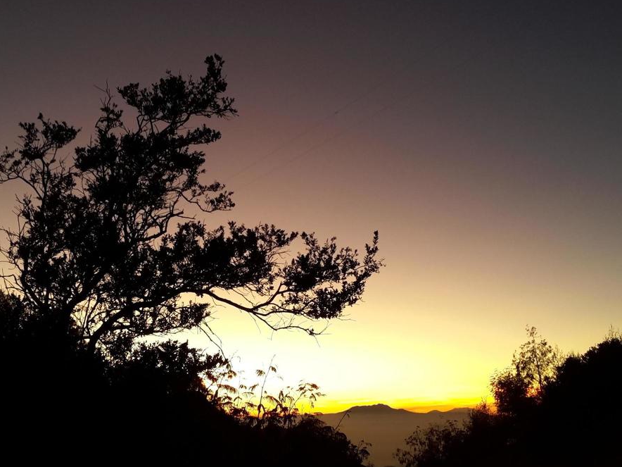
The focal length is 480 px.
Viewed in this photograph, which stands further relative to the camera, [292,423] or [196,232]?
[196,232]

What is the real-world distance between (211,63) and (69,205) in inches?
239

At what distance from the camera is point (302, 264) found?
15.2 meters

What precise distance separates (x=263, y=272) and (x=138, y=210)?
426cm

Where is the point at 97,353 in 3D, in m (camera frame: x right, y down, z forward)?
(-5.56, 3.14, 12.31)

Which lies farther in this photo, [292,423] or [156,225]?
[156,225]

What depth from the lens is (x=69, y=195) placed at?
13905 millimetres

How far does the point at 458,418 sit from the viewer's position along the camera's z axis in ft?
142

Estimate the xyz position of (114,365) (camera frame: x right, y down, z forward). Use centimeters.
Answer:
(-490, 330, 1181)

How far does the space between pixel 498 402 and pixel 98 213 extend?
3999cm

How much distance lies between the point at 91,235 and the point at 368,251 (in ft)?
27.5

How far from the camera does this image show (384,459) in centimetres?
7556

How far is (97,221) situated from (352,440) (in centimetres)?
1266

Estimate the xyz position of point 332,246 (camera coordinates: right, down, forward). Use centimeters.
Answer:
(65, 42, 1543)

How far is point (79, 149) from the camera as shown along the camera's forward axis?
1367 cm

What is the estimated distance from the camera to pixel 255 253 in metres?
14.7

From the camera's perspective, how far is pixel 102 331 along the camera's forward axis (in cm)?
1309

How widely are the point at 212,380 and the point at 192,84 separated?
8.62m

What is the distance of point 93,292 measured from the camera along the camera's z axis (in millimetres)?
13273

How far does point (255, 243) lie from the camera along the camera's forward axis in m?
14.8
